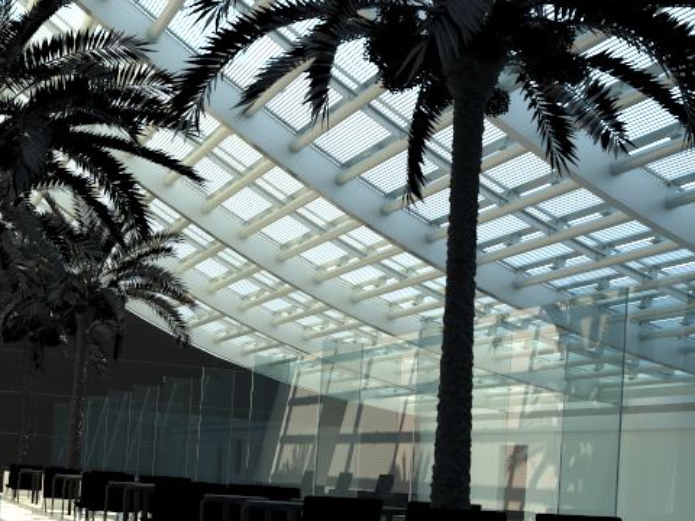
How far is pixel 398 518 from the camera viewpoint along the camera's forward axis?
1336 centimetres

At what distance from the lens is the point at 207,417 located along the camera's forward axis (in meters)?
20.0

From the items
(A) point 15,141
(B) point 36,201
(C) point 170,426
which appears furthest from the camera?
(B) point 36,201

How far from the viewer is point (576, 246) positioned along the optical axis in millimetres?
20338

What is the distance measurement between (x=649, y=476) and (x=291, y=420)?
869 cm

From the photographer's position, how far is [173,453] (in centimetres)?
2259

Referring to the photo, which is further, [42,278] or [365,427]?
[42,278]

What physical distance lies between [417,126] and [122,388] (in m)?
28.8

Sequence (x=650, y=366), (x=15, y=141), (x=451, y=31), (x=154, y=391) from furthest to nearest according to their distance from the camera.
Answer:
(x=154, y=391) → (x=15, y=141) → (x=650, y=366) → (x=451, y=31)

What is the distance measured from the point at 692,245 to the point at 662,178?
101cm

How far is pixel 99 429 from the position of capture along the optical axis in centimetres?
3061

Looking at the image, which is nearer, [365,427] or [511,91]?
[365,427]

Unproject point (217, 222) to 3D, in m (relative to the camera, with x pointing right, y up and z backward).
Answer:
(-2.76, 0.77, -27.70)

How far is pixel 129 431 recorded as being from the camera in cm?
2789

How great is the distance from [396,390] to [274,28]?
16.2 ft

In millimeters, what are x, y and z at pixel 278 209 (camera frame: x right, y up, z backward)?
(-1332, 967, -25306)

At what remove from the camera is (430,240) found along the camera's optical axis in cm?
2257

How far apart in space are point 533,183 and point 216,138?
6.63 m

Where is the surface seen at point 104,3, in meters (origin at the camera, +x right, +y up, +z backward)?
(-3.84, 4.03, -21.22)

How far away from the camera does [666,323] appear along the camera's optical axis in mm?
9178

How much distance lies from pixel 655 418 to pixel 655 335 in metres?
0.63

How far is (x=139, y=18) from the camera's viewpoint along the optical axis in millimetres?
21389
